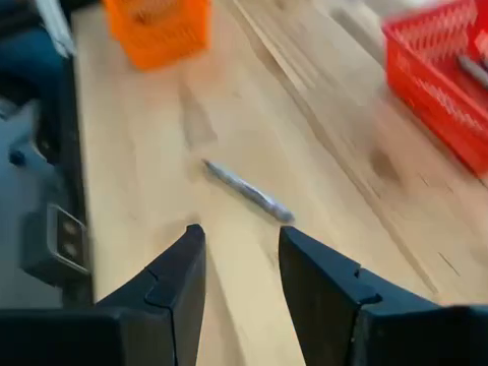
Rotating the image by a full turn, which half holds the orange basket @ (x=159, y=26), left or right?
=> left
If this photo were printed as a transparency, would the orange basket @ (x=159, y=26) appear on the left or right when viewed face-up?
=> left
